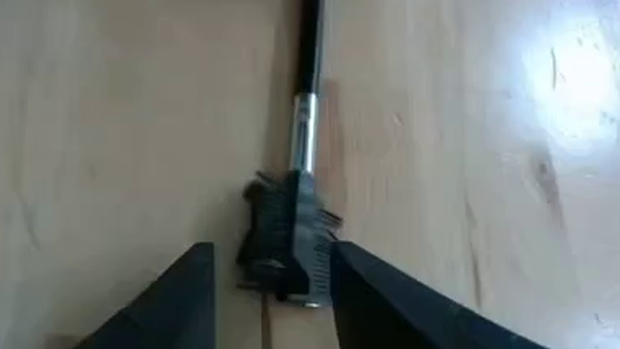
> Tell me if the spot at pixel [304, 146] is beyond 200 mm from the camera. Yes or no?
No.
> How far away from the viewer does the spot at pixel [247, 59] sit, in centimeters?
Looks like 13.2 cm.
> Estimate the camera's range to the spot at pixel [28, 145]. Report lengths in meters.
0.104 m or so.
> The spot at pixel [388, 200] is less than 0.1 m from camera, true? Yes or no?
No.
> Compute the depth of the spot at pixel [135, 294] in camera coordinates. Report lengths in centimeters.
Depth: 10.3 cm.
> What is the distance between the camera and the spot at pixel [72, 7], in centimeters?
11.8 cm or so.
